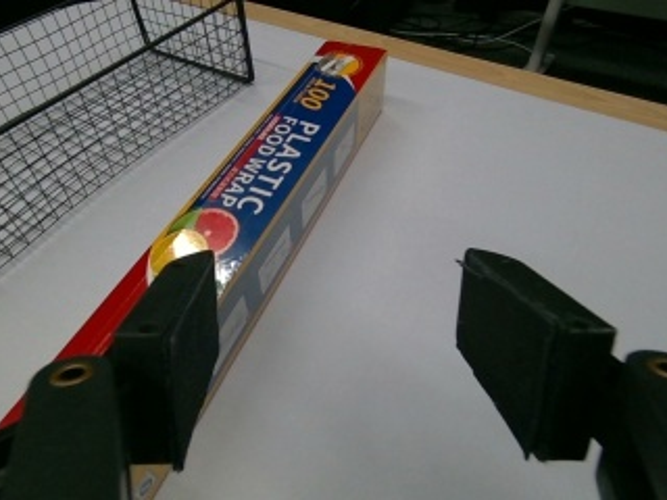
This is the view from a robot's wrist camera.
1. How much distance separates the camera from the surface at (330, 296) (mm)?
271 millimeters
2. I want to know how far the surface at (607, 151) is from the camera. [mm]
354 millimeters
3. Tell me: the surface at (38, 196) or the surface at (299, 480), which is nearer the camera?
The surface at (299, 480)
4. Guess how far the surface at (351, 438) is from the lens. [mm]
220 millimeters
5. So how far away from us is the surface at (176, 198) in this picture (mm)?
324 millimeters
